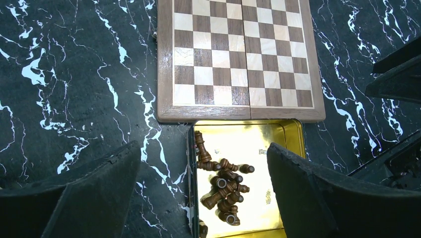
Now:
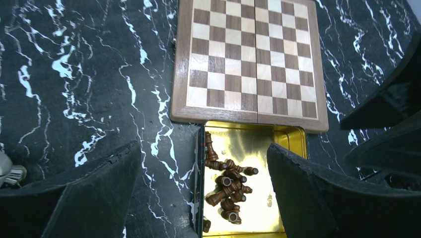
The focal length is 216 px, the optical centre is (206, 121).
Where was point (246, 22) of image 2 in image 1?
[232, 7]
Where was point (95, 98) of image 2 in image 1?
[74, 104]
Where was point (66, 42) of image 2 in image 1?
[35, 45]
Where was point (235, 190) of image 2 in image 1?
[231, 191]
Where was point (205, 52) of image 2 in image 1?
[189, 45]
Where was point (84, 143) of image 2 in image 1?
[66, 154]
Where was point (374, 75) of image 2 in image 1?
[371, 55]
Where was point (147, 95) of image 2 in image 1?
[131, 97]
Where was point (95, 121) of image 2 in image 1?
[75, 129]
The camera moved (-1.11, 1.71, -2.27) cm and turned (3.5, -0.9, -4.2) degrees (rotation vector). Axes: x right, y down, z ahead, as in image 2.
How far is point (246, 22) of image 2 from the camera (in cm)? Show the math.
Same point in image 1: (232, 7)
Lens distortion: small
Corrected for the turn = (232, 7) rotated by (-3.5, 0.9, 4.2) degrees = (242, 25)
Parallax in x = 242 - 246 = -4 px, too small to triangulate
Estimated depth ~ 40.3 cm
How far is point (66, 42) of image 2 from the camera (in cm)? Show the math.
Same point in image 1: (35, 45)
Lens distortion: small
Corrected for the turn = (35, 45) rotated by (-3.5, 0.9, 4.2) degrees = (49, 49)
Parallax in x = 49 - 66 = -17 px
Pixels from centre = 49 - 206 = -157 px
Depth = (focal length * move right - pixels from centre * move ahead) / parallax = (216 * (-1.11) - (-157) * (-2.27)) / (-17) = (-239.76 - 356.39) / (-17) = -596.15 / (-17) = 35.1 cm
